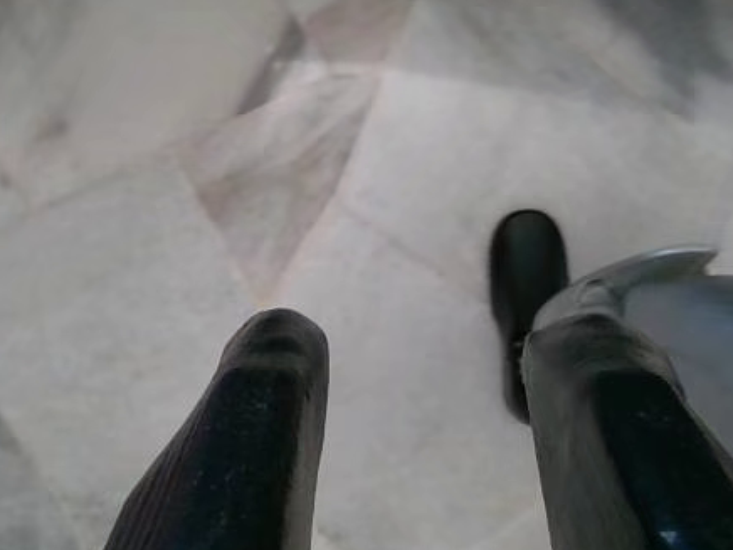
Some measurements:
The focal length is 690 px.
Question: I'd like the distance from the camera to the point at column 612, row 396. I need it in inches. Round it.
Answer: ~3 inches

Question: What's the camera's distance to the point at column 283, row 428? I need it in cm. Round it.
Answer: ~7 centimeters

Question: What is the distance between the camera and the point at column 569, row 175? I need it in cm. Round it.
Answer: ~61 centimeters

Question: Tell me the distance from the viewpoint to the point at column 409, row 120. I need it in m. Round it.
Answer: ~0.62 meters

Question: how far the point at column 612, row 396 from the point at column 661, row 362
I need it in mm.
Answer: ~12 millimeters

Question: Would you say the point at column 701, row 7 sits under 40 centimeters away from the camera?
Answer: nope

